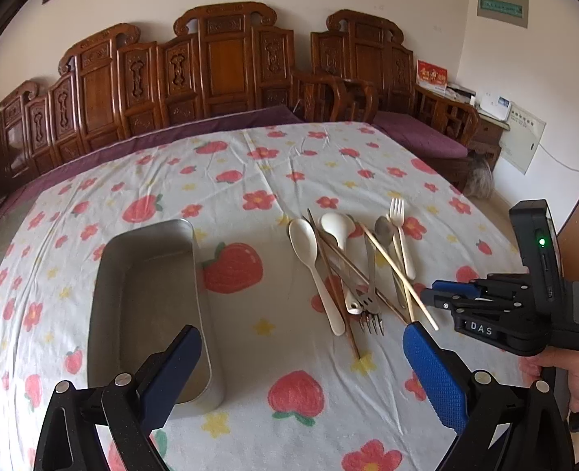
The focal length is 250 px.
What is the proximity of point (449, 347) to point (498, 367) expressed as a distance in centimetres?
8.1

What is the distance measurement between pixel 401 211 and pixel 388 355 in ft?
0.801

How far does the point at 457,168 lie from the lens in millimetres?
1017

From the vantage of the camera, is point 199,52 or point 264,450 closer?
point 264,450

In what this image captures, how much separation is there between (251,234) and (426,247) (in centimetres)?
25.3

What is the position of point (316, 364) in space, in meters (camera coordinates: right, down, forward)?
(0.025, 0.120, 0.211)

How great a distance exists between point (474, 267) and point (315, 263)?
0.806ft

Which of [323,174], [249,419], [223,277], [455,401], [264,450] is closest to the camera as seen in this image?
[455,401]

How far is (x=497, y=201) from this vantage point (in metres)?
1.344

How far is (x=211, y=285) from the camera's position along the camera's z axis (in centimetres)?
27.5

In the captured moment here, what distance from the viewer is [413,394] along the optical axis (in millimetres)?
182

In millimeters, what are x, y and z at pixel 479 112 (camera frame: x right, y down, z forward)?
(1179, -818, 1099)

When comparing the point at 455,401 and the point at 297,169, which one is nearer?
the point at 455,401

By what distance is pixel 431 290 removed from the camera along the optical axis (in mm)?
221

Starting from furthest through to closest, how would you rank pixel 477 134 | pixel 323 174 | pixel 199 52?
pixel 477 134 → pixel 199 52 → pixel 323 174

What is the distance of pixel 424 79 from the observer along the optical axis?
1.264 metres

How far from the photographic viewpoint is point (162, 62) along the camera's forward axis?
2.974ft

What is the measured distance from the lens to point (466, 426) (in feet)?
0.127

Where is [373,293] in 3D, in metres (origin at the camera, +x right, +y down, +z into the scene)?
(0.093, 0.063, 0.260)

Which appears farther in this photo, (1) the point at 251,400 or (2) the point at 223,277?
(2) the point at 223,277

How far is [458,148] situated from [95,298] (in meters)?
1.352

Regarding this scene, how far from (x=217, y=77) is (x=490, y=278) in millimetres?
1314

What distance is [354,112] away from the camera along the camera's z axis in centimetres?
89.6
